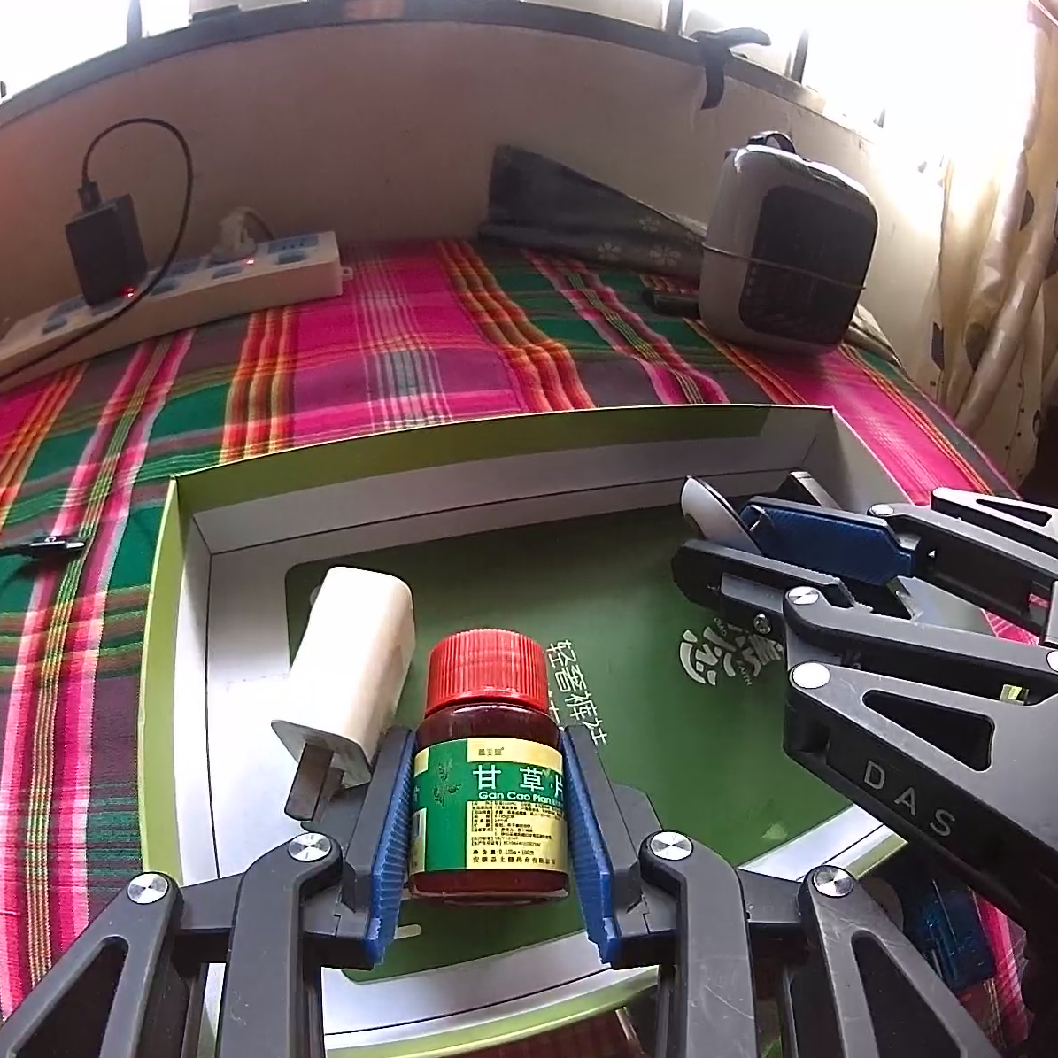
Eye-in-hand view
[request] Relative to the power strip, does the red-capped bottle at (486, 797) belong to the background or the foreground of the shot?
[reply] the foreground
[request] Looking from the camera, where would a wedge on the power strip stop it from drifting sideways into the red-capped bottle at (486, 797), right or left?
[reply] right
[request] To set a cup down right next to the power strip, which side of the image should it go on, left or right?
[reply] left
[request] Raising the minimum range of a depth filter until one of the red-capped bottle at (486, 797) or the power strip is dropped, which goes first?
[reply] the red-capped bottle
